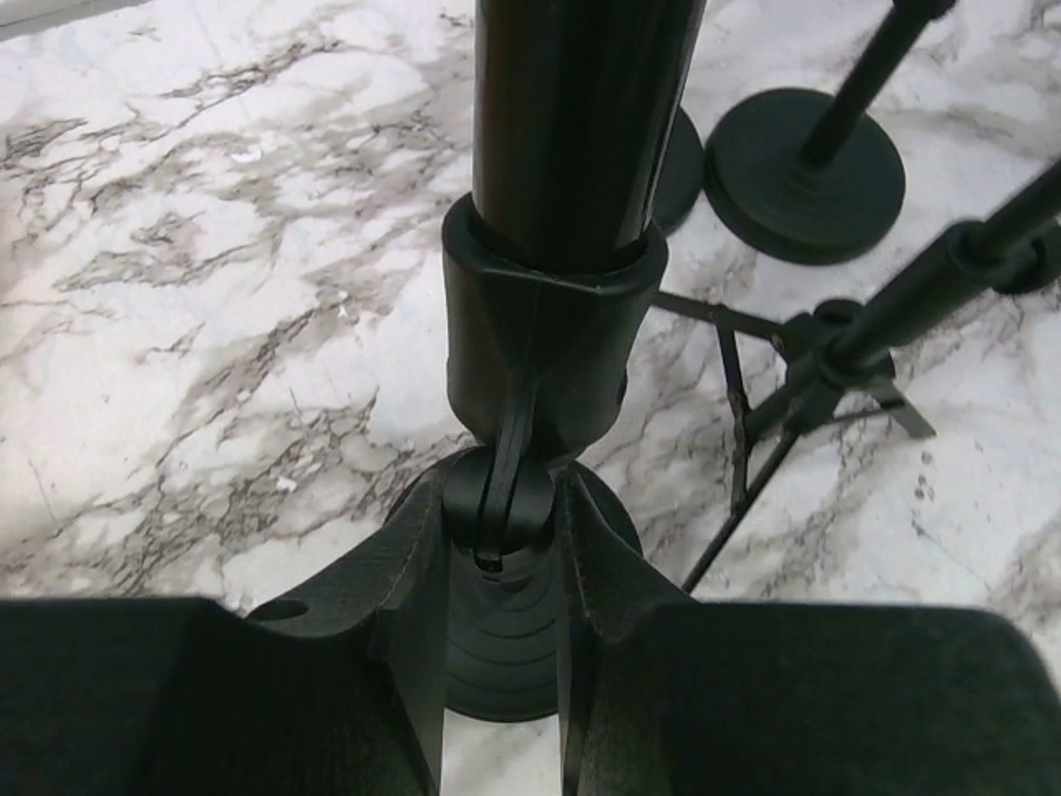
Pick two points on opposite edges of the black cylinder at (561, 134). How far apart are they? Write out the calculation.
Actual span ≈ 3.0 cm
Opposite edges: (474, 133), (665, 137)
Span in the image = √((665 - 474)² + (137 - 133)²) = 191 px
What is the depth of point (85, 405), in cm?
29.0
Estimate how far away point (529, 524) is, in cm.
12.4
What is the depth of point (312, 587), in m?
0.08
